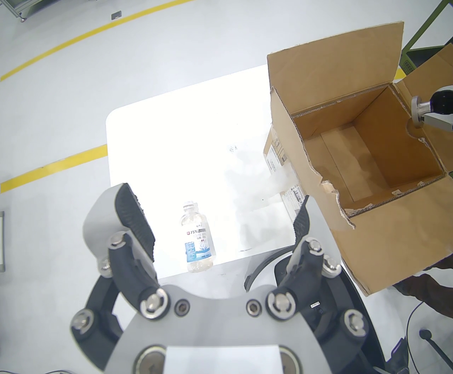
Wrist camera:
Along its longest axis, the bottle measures 18 cm.
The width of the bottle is 8 cm.
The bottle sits 42 cm from the camera.
